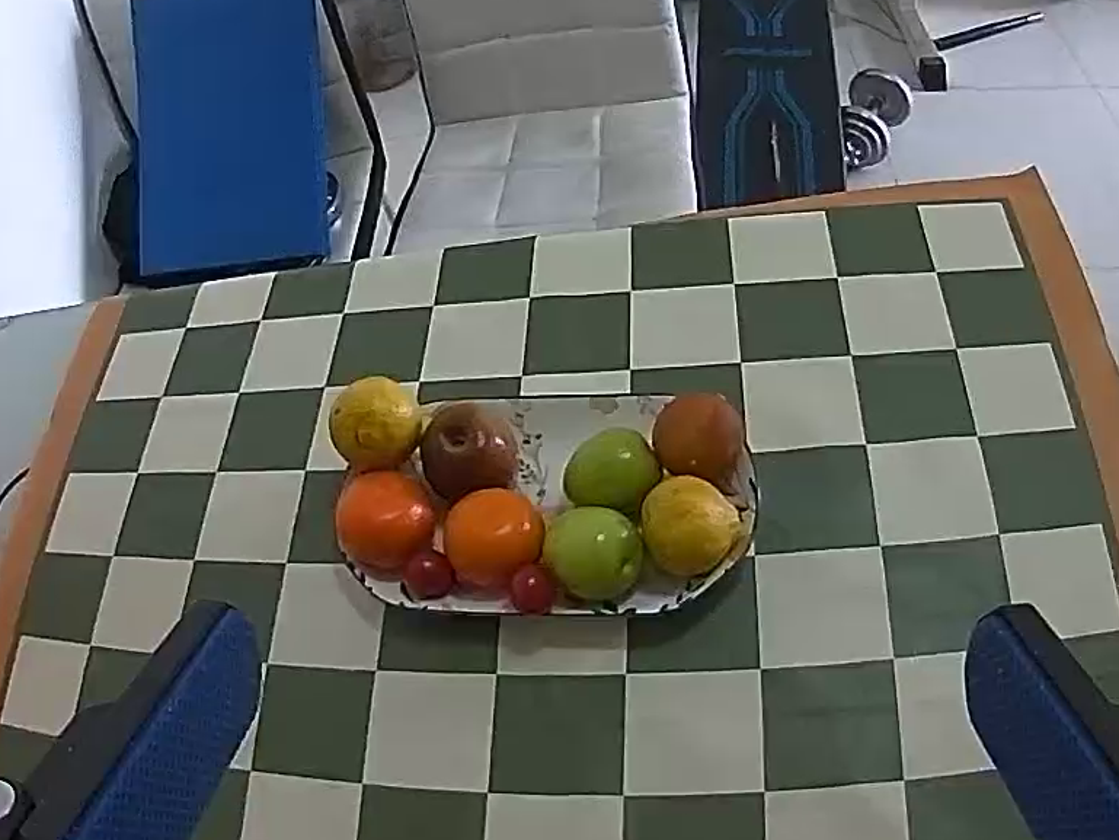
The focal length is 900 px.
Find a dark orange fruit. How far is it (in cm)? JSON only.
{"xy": [700, 434], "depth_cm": 52.5}
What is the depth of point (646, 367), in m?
0.639
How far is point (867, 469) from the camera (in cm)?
56.4
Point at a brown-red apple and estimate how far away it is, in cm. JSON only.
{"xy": [467, 452], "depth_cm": 54.5}
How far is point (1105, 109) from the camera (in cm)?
180.2
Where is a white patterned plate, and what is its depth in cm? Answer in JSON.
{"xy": [574, 412], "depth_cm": 59.9}
